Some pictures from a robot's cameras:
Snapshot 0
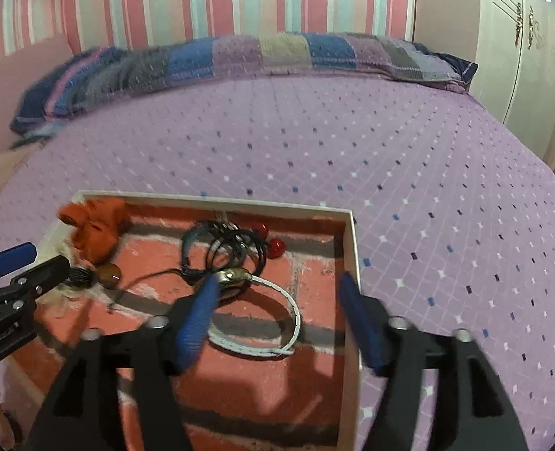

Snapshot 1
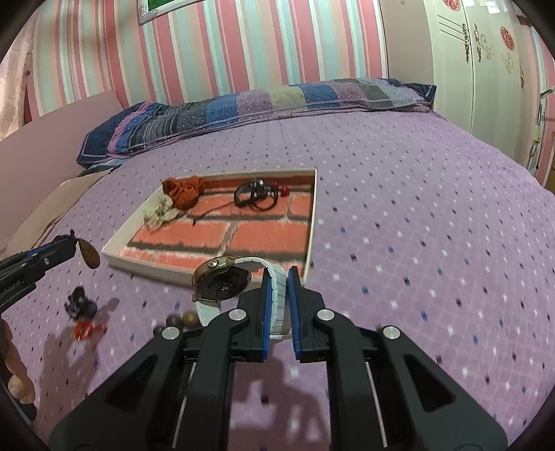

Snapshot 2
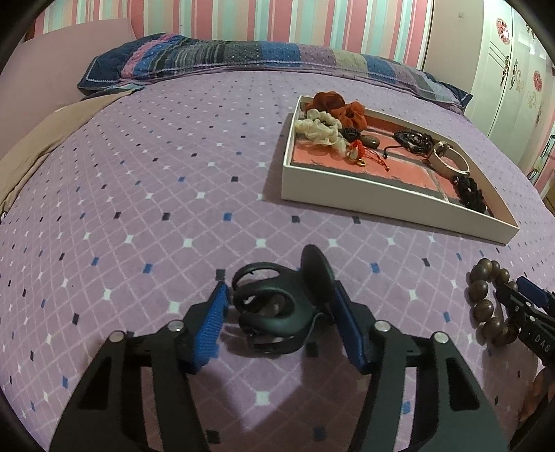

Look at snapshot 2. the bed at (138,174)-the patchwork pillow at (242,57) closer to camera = bed
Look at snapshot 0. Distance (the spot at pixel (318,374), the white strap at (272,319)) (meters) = 0.056
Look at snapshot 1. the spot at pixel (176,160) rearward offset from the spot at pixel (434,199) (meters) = 0.382
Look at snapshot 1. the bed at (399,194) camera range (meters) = 0.334
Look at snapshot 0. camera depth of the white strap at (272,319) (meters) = 0.171
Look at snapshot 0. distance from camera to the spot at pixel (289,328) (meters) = 0.166
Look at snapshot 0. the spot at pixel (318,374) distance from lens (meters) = 0.141
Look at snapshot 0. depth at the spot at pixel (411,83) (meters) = 0.689
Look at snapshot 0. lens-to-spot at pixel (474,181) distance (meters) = 0.285
